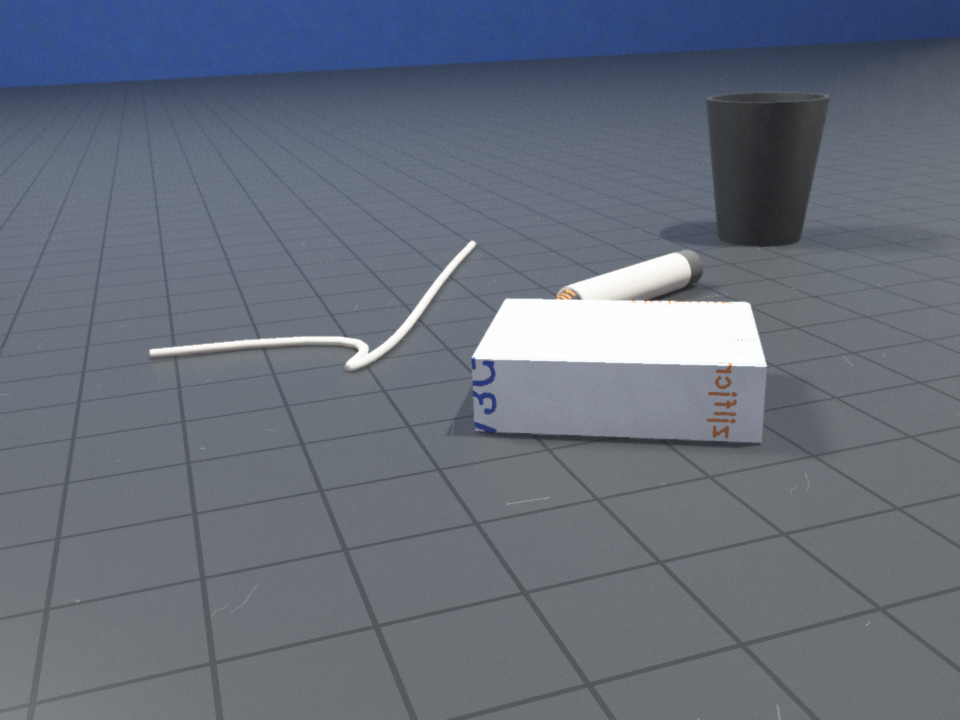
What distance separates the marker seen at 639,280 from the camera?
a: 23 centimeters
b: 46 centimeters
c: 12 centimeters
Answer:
b: 46 centimeters
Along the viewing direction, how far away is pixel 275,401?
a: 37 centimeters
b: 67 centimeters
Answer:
a: 37 centimeters
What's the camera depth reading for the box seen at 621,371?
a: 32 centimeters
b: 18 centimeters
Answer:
a: 32 centimeters
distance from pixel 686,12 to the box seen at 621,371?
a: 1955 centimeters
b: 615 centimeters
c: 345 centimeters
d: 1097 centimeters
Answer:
c: 345 centimeters
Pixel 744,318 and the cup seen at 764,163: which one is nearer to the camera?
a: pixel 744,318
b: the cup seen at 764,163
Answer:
a: pixel 744,318
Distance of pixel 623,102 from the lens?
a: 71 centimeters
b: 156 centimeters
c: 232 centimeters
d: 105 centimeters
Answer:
b: 156 centimeters
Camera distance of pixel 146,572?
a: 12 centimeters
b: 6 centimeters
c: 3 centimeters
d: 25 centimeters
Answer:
d: 25 centimeters
